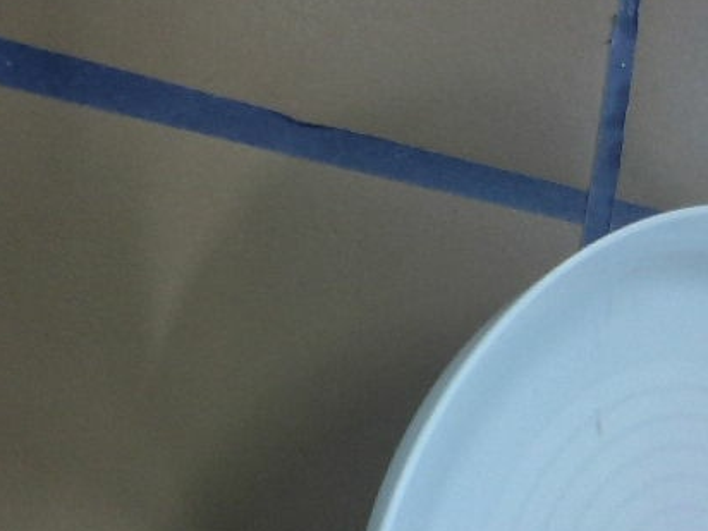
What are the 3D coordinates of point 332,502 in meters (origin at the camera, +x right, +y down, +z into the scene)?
(-0.005, 0.059, 0.200)

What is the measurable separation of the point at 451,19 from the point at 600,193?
0.07 meters

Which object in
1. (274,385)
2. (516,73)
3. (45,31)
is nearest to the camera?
(45,31)

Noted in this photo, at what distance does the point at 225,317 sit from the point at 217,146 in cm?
4.0

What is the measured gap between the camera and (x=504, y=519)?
0.18 m

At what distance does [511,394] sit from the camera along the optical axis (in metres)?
0.18

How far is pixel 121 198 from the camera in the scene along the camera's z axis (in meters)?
0.17

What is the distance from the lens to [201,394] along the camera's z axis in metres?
0.18

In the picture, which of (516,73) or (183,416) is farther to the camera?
(516,73)

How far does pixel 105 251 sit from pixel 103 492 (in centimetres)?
5.4

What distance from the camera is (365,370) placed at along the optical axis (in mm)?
203

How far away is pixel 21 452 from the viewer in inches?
6.54

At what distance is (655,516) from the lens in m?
0.20

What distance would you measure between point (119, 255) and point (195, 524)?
0.07m

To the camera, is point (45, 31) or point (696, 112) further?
point (696, 112)

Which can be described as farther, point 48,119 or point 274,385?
point 274,385

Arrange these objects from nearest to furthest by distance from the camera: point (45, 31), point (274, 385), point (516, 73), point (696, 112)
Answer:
1. point (45, 31)
2. point (274, 385)
3. point (516, 73)
4. point (696, 112)

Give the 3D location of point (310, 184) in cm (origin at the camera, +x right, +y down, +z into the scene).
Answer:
(-1.1, -2.0, 19.4)

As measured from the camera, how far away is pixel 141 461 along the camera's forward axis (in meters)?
0.18

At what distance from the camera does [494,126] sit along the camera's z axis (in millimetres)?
218

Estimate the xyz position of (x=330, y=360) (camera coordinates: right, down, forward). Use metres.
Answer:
(-0.006, 0.023, 0.199)

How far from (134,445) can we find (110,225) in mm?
50

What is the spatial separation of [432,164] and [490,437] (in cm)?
7.2
